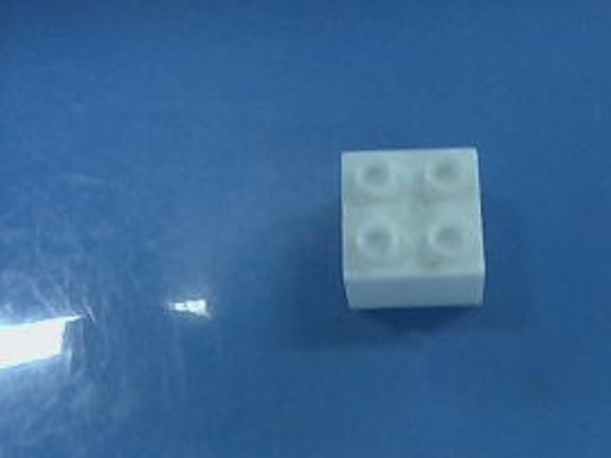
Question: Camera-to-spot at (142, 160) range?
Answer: 0.271 m

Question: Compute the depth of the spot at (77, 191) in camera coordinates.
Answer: 0.269 m

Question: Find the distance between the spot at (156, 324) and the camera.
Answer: 0.252 m

